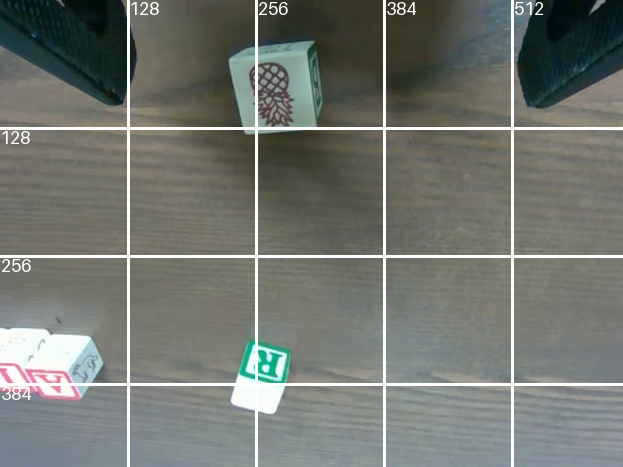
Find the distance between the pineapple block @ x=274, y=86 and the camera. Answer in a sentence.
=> The distance from the camera to the pineapple block @ x=274, y=86 is 15.9 centimeters.
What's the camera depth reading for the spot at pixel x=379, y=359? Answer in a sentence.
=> The z-distance from the camera to the spot at pixel x=379, y=359 is 27.8 centimeters.
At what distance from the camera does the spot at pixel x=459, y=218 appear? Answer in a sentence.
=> Relative to the camera, the spot at pixel x=459, y=218 sits at a depth of 21.3 centimeters.
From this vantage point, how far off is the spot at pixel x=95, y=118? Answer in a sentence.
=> In camera coordinates, the spot at pixel x=95, y=118 has a depth of 20.8 centimeters.
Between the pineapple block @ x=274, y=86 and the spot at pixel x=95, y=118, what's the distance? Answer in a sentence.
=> The pineapple block @ x=274, y=86 and the spot at pixel x=95, y=118 sit about 10.3 centimeters from each other.
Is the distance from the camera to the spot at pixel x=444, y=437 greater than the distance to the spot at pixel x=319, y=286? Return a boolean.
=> True
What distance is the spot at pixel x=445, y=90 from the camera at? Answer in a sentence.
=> From where the picture was taken, the spot at pixel x=445, y=90 is about 18.1 centimeters away.
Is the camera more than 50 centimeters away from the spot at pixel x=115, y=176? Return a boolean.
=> False
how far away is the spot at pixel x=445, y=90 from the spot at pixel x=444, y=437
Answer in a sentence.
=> As the crow flies, the spot at pixel x=444, y=437 to the spot at pixel x=445, y=90 is 26.1 centimeters.
